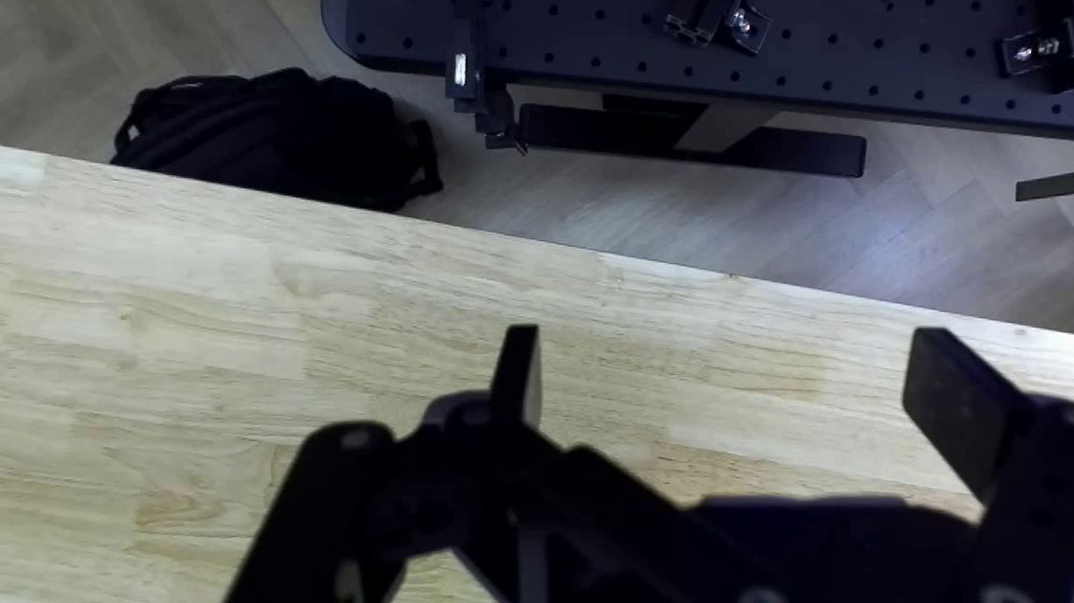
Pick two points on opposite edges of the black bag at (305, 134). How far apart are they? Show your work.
Real size ≈ 48.3 cm
Edges: (133, 104), (436, 157)
Size in pixels = √((436 - 133)² + (157 - 104)²) = 308 px
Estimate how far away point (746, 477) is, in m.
0.536
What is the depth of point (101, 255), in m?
0.523
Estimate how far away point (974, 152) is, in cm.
129.6
